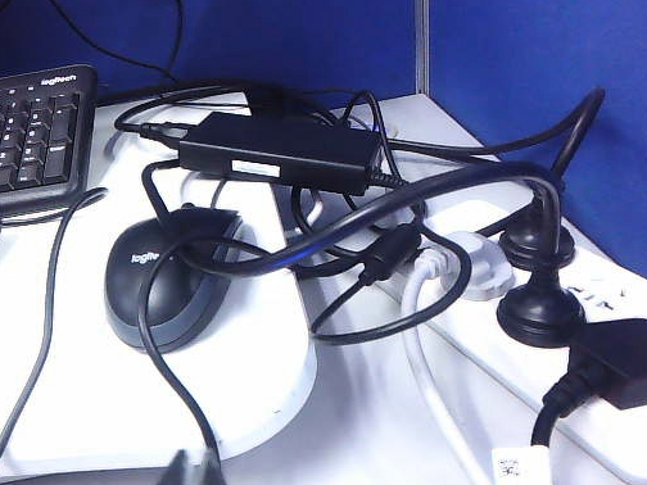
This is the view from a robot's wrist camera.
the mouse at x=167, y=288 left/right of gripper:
left
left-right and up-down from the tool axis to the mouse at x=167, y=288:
2.9 cm left, then 7.2 cm down
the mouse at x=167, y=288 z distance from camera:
25.4 cm
